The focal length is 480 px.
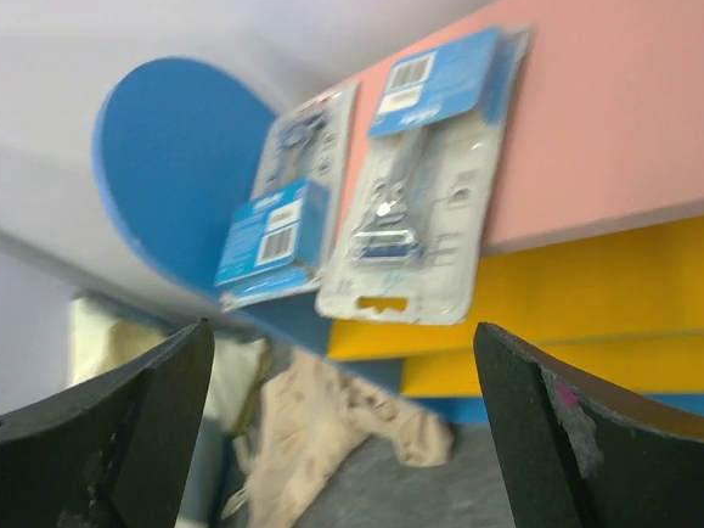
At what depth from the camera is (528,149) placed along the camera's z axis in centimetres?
25.1

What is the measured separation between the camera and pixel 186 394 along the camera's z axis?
0.404ft

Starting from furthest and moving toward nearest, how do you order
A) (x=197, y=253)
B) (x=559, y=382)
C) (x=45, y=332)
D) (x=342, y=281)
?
(x=45, y=332) → (x=197, y=253) → (x=342, y=281) → (x=559, y=382)

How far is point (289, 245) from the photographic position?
0.31 m

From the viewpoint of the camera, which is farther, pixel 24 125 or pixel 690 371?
pixel 24 125

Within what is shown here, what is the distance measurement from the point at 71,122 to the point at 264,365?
54.4cm

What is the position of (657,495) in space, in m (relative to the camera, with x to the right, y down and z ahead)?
(0.040, 0.031, 0.062)

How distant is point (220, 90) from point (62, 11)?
0.17 metres

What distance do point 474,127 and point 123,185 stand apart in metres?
0.24

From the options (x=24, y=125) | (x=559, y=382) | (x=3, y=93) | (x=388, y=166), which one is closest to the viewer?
(x=559, y=382)

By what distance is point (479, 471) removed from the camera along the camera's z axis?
23.25 inches

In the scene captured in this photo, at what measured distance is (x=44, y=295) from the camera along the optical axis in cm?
89.9

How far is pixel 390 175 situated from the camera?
284mm

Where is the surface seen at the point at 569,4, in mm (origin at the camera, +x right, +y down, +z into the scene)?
(129, -154, 282)

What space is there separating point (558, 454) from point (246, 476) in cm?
83.5

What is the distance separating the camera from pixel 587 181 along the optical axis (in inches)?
8.69

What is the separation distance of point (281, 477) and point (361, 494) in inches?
5.86

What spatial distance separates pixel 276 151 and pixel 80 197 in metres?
0.45

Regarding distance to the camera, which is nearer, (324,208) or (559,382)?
(559,382)

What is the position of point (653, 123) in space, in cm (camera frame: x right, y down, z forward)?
(13.6, -6.3, 21.4)

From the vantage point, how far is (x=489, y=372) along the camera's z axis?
0.439 feet

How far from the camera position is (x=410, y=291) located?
252 mm

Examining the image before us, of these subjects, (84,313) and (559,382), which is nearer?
(559,382)
